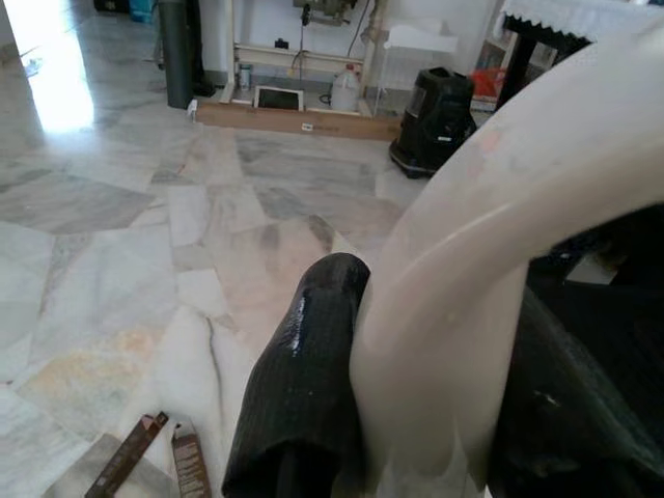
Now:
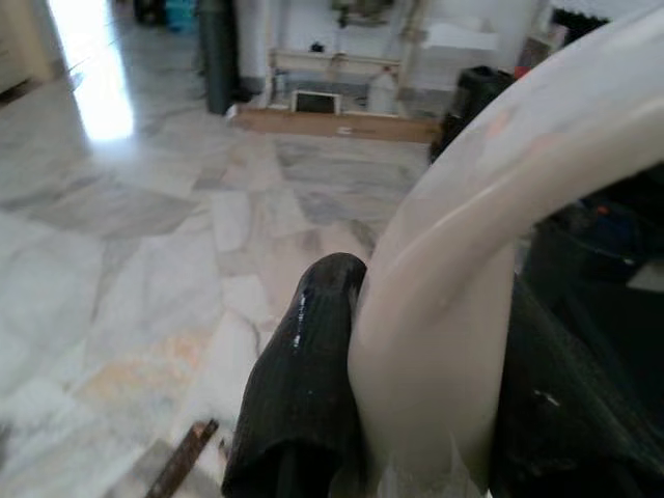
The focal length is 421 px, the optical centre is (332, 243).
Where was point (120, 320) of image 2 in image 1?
[70, 314]
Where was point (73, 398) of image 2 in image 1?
[16, 394]
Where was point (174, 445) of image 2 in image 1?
[122, 438]
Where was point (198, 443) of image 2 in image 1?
[147, 435]
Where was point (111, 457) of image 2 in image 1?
[55, 452]
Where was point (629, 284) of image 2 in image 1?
[568, 278]
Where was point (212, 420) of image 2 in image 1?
[161, 412]
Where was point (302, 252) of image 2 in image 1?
[260, 247]
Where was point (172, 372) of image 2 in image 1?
[123, 366]
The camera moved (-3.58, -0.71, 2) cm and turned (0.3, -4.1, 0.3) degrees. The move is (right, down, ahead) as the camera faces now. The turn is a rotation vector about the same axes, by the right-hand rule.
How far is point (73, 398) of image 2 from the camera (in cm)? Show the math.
In image 1: (16, 394)
Lens distortion: small
With the camera's turn undone = (16, 394) rotated by (-0.3, 4.1, -0.3) degrees = (61, 391)
Shift in x = 61 - 73 = -12 px
Pixels from centre = 61 - 332 = -271 px
Depth = (focal length · move right - pixels from centre · move ahead) / shift = (421 · (-3.58) - (-271) · 2) / (-12) = (-1507.18 - (-542)) / (-12) = -965.18 / (-12) = 80.4 cm
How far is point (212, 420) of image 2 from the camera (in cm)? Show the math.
In image 1: (161, 412)
Lens distortion: small
With the camera's turn undone = (161, 412) rotated by (-0.3, 4.1, -0.3) degrees = (196, 411)
Shift in x = 196 - 212 = -16 px
Pixels from centre = 196 - 332 = -136 px
Depth = (focal length · move right - pixels from centre · move ahead) / shift = (421 · (-3.58) - (-136) · 2) / (-16) = (-1507.18 - (-272)) / (-16) = -1235.18 / (-16) = 77.2 cm
